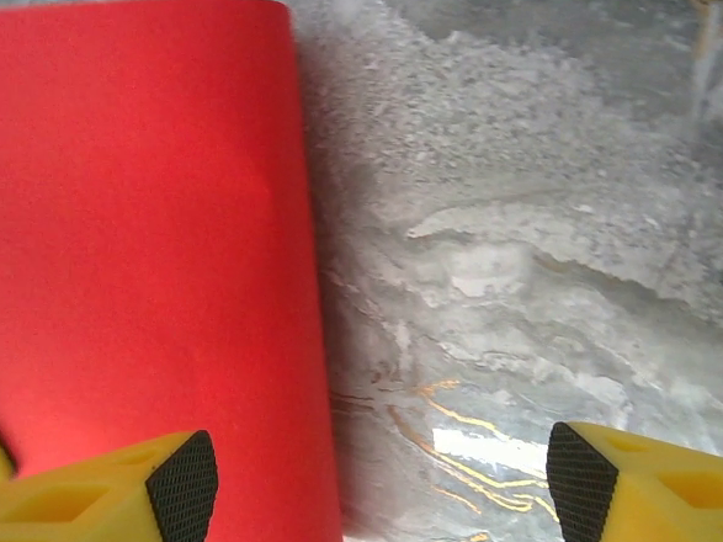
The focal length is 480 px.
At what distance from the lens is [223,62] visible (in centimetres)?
11.5

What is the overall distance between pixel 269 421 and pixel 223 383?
0.68 inches

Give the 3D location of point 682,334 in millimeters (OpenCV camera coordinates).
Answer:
(75, 15, 110)

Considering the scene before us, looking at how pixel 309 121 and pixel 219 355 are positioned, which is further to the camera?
pixel 309 121

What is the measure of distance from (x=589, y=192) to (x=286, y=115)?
8.0 cm

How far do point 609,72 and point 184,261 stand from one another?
0.11m

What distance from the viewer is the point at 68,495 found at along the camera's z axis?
2.87 inches

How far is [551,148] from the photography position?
120 mm

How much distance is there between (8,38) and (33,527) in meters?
0.10

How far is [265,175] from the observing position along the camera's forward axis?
12.3cm

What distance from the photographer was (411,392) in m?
0.16

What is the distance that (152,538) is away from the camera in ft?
0.23

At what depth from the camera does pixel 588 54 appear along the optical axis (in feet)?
0.36

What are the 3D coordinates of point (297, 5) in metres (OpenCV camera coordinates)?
(-0.021, -0.088, 0.159)

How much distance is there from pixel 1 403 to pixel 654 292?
0.531 feet

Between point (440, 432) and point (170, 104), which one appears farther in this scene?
point (440, 432)

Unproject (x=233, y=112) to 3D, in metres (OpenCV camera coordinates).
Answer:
(-0.031, -0.039, 0.117)

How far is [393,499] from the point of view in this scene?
171mm

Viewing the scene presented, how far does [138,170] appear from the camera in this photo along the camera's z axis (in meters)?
0.12

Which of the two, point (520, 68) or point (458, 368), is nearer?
point (520, 68)

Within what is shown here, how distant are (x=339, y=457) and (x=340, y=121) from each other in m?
0.12
